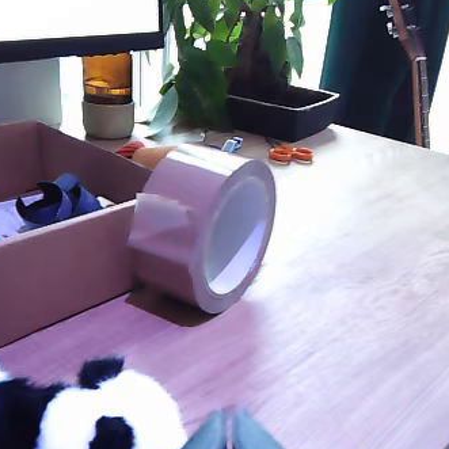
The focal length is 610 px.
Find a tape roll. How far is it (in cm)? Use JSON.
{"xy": [204, 217], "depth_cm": 36.3}
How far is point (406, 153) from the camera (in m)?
0.786
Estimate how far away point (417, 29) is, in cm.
103.9
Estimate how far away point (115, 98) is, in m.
0.736
